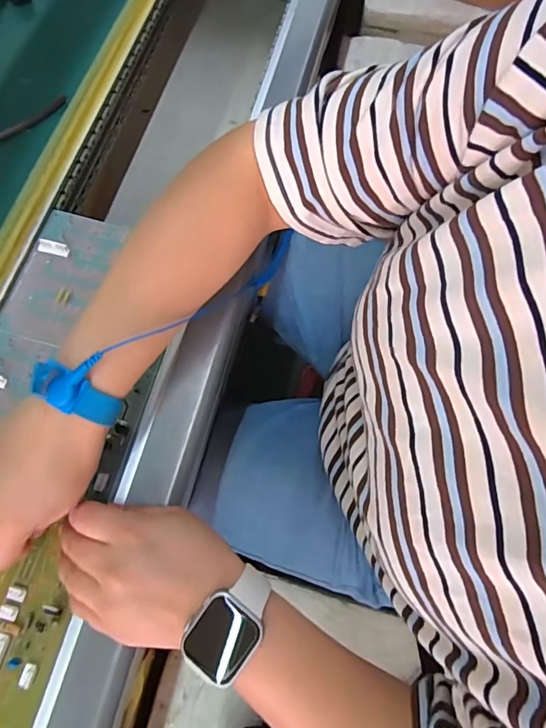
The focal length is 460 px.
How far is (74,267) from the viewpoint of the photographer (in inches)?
15.78

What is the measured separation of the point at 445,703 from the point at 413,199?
0.30 meters

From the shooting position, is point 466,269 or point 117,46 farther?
point 117,46

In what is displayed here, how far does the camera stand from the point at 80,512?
30.8cm

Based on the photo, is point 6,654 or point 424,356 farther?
point 6,654

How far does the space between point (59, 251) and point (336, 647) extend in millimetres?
375

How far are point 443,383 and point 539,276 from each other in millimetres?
67

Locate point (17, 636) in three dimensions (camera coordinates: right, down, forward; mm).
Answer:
(-174, 181, 331)

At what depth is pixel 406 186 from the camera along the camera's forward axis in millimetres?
260

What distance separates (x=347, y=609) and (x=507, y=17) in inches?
22.01

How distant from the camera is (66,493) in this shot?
28.8cm

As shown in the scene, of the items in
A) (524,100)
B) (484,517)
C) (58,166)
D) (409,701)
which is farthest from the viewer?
(58,166)

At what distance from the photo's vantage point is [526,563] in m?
0.20

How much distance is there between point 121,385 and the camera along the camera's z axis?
288mm

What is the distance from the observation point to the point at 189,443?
361 millimetres

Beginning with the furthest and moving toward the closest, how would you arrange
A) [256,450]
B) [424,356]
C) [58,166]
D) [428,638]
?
1. [256,450]
2. [58,166]
3. [428,638]
4. [424,356]

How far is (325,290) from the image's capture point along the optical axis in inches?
22.20

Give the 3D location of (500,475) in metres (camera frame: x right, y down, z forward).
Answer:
(0.102, 0.048, 0.216)

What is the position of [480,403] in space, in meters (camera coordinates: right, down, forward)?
(0.097, 0.017, 0.221)

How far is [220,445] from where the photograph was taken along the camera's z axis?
0.51m

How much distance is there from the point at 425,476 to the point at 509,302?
96 mm

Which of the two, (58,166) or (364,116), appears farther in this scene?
(58,166)

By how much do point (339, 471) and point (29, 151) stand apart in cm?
41.0
